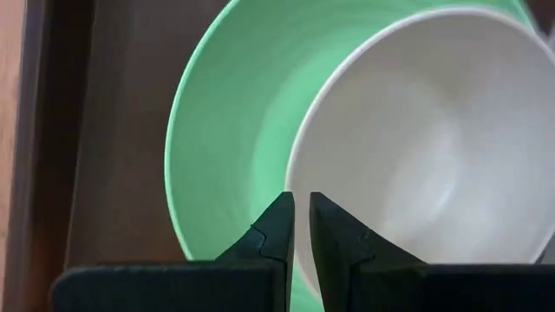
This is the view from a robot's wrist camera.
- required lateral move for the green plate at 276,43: left
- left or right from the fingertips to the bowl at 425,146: right
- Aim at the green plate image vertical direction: up
